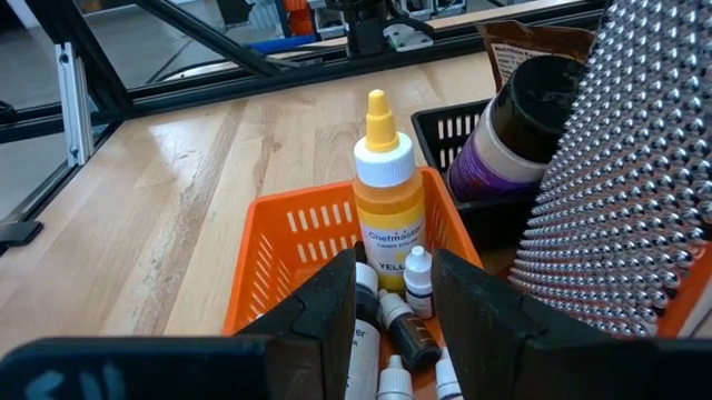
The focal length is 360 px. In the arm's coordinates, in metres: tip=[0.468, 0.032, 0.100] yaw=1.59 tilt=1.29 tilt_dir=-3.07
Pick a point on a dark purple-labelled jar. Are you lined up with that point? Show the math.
Dark purple-labelled jar: pixel (523, 132)
Where the gripper would land, going straight down: (412, 386)
Offset right in the picture ~ 0.063 m
Offset up in the picture ~ 0.068 m
Picture right, in the arm's axes = (cos(yaw), sin(yaw)) = (cos(1.59), sin(1.59)) = (-0.019, 1.000)
Picture up, in the arm's axes = (-sin(yaw), cos(yaw)) = (-1.000, -0.019)
Move = offset right * picture right + offset up * picture up = 0.063 * (-0.019, 1.000) + 0.068 * (-1.000, -0.019) = (-0.069, 0.062) m
Goal = tip + move = (0.468, 0.032) + (-0.069, 0.062) = (0.399, 0.094) m
Distance to move = sqrt((-0.069)**2 + 0.062**2) = 0.093 m
Lined up (within 0.02 m)? 0.093 >= 0.02, so no
